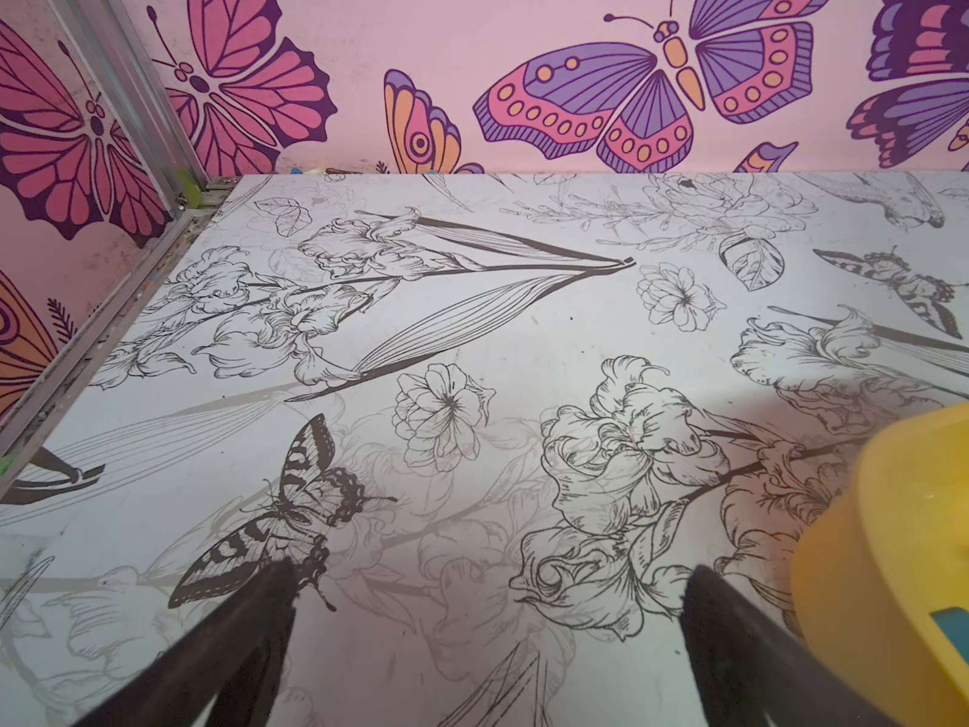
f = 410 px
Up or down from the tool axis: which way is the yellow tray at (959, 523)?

down

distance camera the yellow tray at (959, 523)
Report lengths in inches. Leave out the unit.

7.1

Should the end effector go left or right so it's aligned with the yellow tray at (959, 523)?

right

